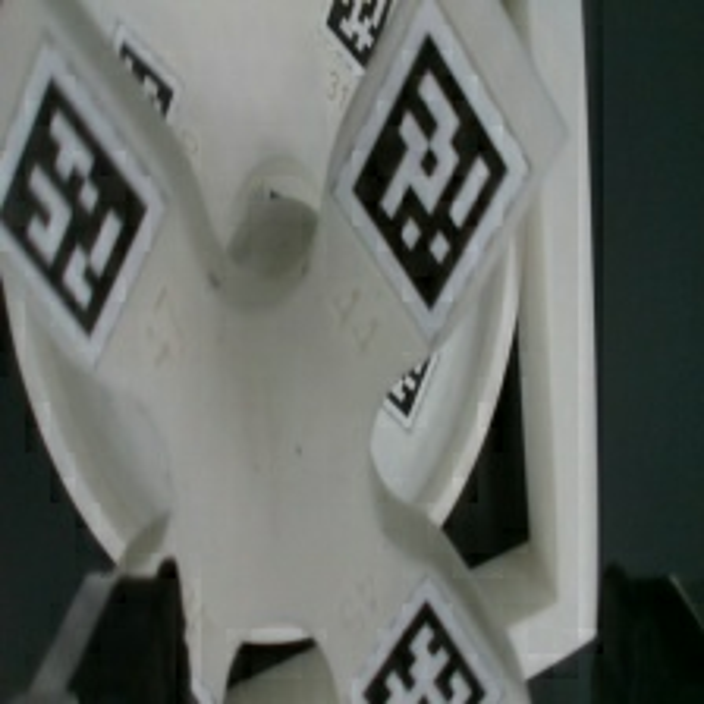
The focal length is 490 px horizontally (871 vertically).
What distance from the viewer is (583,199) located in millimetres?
199

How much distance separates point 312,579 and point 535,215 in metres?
0.140

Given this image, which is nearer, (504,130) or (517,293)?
(504,130)

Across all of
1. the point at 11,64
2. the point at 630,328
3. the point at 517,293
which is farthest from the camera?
the point at 630,328

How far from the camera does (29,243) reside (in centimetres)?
9.0

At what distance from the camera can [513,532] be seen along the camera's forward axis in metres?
0.258

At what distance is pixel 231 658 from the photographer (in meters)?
0.108

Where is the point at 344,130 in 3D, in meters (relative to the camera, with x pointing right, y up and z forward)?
(-0.002, 0.021, 0.088)

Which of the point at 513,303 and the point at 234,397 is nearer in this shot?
the point at 234,397

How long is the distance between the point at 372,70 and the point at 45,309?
0.214ft

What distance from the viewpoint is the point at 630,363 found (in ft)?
0.826

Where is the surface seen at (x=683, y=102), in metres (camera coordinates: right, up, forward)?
(0.151, 0.064, 0.230)

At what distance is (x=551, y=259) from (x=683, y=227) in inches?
3.54

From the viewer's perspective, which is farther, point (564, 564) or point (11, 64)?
point (564, 564)

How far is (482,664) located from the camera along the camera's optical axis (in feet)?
0.354

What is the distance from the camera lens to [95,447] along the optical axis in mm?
205

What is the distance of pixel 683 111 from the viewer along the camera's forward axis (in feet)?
0.759

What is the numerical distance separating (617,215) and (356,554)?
190mm

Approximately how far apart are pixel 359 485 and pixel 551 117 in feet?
0.171

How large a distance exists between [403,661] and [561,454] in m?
0.138

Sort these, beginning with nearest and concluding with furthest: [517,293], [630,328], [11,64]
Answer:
[11,64] → [517,293] → [630,328]

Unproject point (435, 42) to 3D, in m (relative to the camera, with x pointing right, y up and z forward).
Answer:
(0.013, 0.029, 0.083)

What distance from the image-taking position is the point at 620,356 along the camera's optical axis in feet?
0.820
